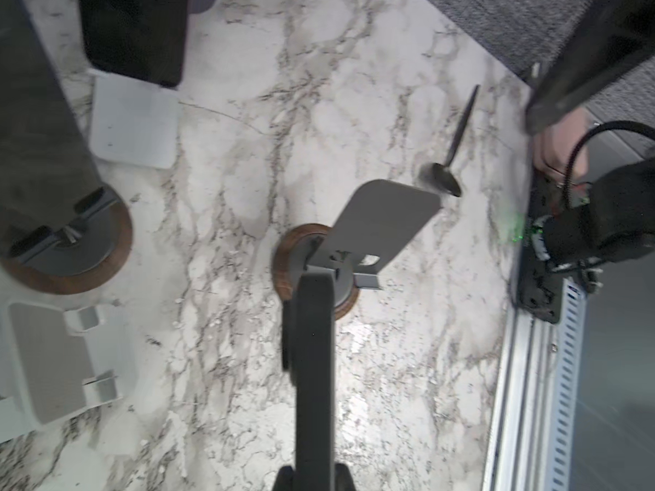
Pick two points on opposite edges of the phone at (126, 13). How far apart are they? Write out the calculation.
Actual span: about 7.3 cm
Edges: (80, 13), (188, 13)
Apparent span = 188 - 80 = 108 px
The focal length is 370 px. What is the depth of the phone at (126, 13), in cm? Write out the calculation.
Depth = focal length * actual span / apparent span = 370 * 7.3 / 108 = 25.0 cm
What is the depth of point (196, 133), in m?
0.35
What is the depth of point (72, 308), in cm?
27.8
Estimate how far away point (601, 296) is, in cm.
53.1
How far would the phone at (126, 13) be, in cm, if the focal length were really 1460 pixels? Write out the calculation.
Depth = focal length * actual span / apparent span = 1460 * 7.3 / 108 = 98.7 cm
